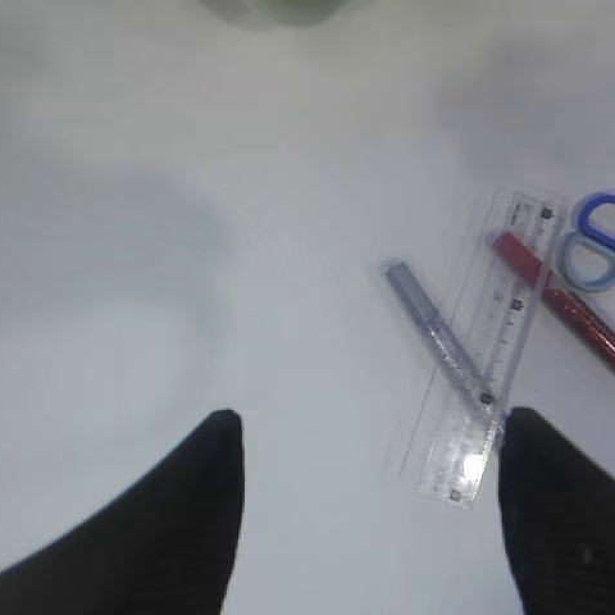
- Give the depth of the ruler seen at (481, 347) relative to the camera. Spell it out.
- three hundred twenty-eight millimetres
- Where does the ruler seen at (481, 347) sit, left or right, with respect to the gripper?
- right
